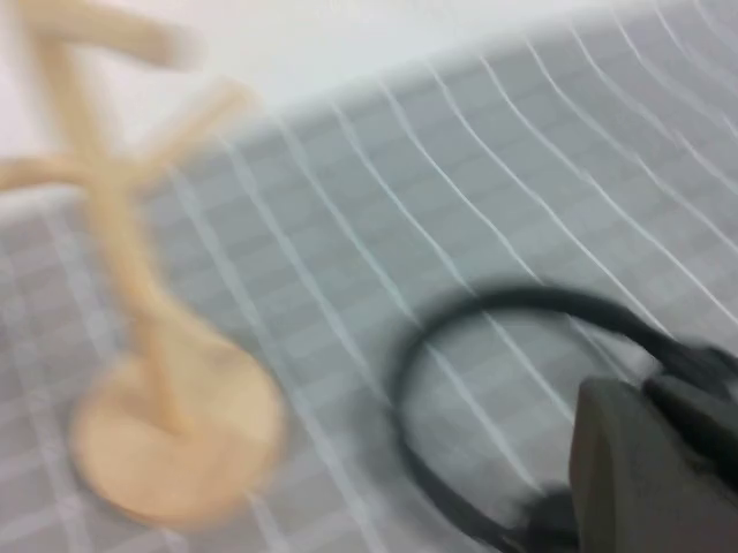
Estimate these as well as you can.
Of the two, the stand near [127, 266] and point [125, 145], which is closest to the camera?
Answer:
stand near [127, 266]
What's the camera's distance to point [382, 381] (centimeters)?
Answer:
45.0
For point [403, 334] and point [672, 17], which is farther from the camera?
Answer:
point [672, 17]
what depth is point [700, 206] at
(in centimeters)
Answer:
54.4
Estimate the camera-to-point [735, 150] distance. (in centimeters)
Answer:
58.9
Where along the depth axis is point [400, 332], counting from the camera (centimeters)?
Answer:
47.5
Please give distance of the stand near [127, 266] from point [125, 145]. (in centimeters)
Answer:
29.4
